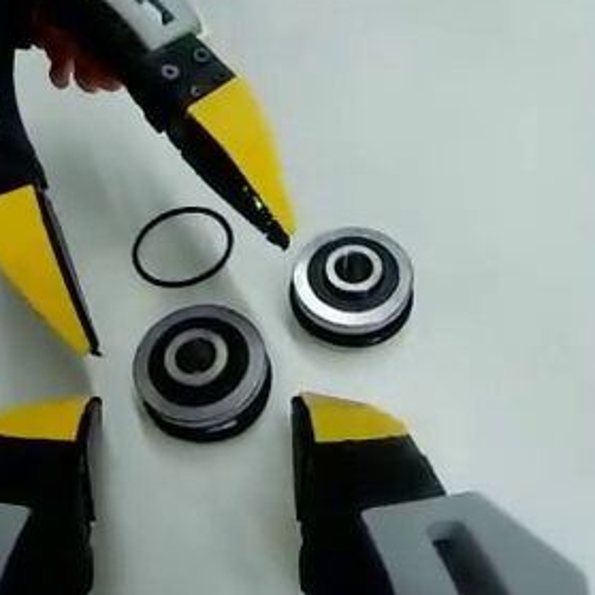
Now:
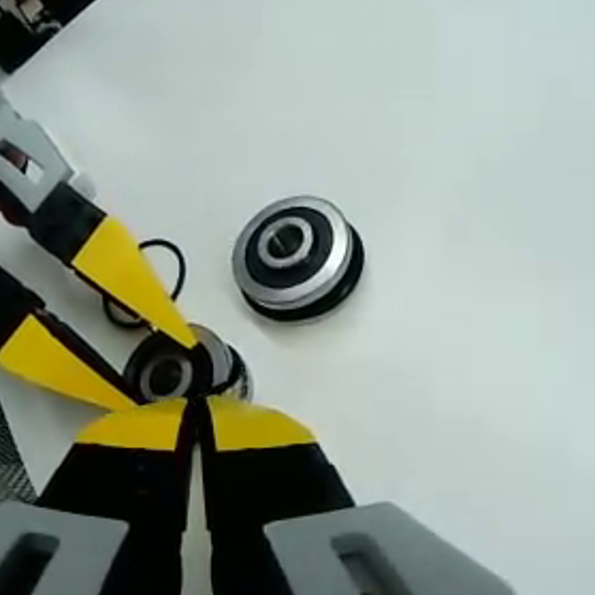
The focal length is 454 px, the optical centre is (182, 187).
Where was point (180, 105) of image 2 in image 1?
[269, 92]
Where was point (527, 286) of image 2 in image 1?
[534, 397]
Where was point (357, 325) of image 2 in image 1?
[381, 370]
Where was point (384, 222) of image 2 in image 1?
[441, 290]
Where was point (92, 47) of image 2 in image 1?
out of view
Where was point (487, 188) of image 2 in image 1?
[530, 298]
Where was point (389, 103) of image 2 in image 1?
[470, 182]
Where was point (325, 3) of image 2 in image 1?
[437, 62]
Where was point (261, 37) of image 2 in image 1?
[368, 65]
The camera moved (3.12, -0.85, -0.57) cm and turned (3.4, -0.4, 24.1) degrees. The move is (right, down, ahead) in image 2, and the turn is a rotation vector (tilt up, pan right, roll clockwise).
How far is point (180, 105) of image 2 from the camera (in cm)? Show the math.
In image 1: (269, 92)
Lens distortion: small
Corrected for the turn = (269, 92) rotated by (-3.4, 0.4, -24.1) degrees = (231, 92)
Parallax in x = 231 - 180 = 51 px
Pixels from centre = 231 - 182 = 49 px
Depth = (focal length · move right - pixels from centre · move ahead) / parallax = (454 · 3.12 - 49 · (-0.57)) / 51 = (1416.48 - (-27.93)) / 51 = 1444.41 / 51 = 28.3 cm
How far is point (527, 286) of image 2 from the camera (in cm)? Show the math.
In image 1: (534, 397)
Lens distortion: too large to triangulate
Estimated depth ≈ 10.5 cm
